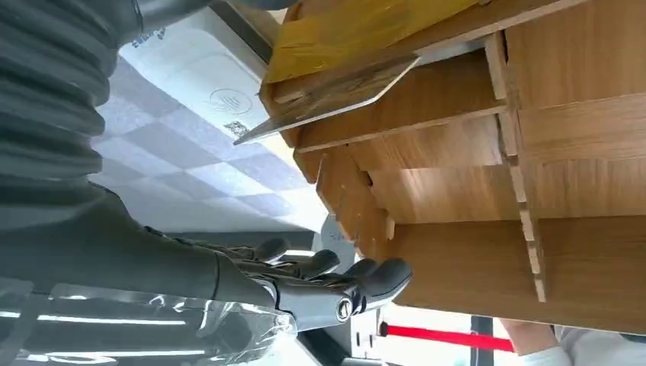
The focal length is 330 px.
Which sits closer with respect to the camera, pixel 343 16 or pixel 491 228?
pixel 343 16

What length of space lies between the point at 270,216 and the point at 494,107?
3.438 metres

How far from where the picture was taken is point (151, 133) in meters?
2.243

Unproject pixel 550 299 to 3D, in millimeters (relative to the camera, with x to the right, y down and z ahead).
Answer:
(128, 64, 184)

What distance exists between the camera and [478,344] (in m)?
1.346

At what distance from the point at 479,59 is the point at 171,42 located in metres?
0.166

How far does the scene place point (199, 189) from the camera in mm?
3106

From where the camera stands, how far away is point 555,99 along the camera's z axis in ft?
0.425

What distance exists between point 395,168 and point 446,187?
38 mm

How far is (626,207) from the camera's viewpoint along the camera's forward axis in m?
0.178

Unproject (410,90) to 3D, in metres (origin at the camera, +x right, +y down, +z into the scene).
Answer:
(0.039, -0.043, 0.149)

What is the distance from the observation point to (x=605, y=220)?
18.6cm

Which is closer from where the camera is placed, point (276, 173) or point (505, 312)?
point (505, 312)

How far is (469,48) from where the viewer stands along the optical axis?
0.437ft

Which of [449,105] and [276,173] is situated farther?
[276,173]

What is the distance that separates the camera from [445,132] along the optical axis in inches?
6.51

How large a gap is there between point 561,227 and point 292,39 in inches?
7.47
